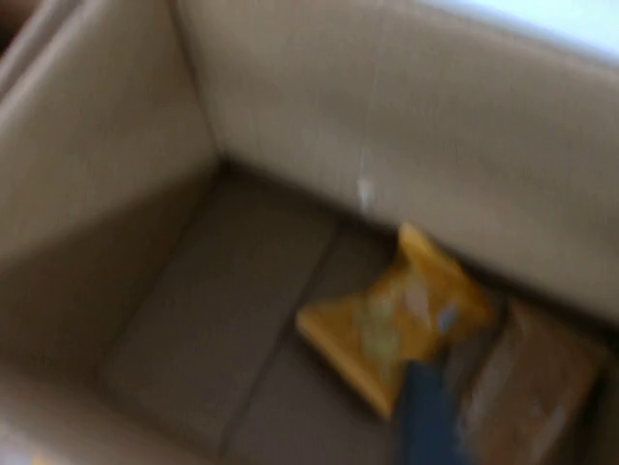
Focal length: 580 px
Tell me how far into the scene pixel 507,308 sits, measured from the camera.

about 36.2 centimeters

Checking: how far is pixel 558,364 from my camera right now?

about 34.5 centimeters

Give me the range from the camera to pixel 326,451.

about 34.1 centimeters

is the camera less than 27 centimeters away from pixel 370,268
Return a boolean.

false

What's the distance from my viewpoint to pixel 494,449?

about 33.3 centimeters

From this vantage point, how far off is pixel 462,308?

about 35.2 centimeters

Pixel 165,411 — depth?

about 34.7 centimeters

